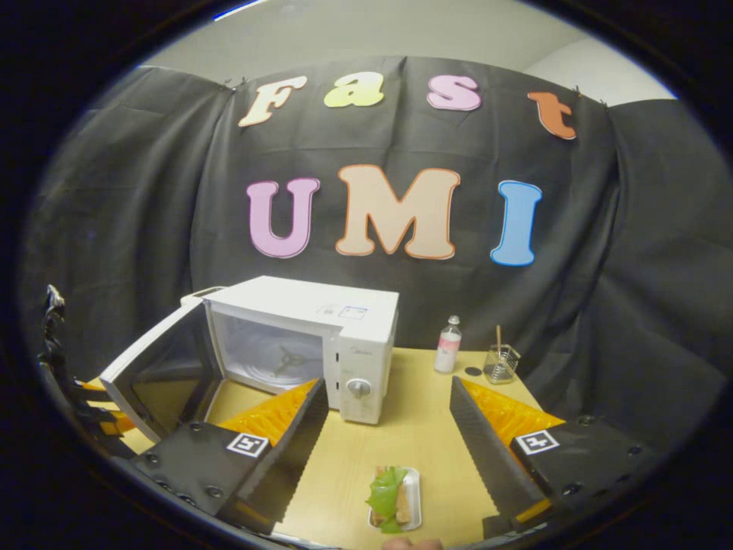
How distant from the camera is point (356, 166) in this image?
2.137ft

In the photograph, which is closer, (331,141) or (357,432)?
(357,432)

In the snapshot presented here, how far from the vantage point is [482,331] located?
0.70 metres

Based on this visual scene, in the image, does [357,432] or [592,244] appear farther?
[592,244]

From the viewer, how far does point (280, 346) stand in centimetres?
62.0

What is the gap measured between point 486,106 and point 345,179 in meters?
0.55

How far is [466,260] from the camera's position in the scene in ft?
2.19

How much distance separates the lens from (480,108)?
1.761ft

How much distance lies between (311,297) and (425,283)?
340mm

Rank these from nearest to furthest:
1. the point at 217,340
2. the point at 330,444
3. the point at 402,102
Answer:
the point at 330,444, the point at 217,340, the point at 402,102

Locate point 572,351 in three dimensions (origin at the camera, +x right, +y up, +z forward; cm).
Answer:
(77.9, -33.3, 63.5)

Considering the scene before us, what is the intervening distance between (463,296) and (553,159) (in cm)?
61.9

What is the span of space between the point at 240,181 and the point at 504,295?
99.4 centimetres

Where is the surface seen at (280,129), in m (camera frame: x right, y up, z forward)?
(-0.312, 0.568, 0.662)

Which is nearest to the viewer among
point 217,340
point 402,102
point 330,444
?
point 330,444

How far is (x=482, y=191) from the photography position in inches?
24.00

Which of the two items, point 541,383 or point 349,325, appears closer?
point 349,325

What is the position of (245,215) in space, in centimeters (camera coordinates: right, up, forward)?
(-42.6, 23.6, 75.1)

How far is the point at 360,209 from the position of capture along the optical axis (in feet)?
2.23

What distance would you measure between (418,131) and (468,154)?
0.17m

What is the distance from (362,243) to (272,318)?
379 millimetres

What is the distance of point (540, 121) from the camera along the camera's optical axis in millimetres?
497

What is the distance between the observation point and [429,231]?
0.66 m
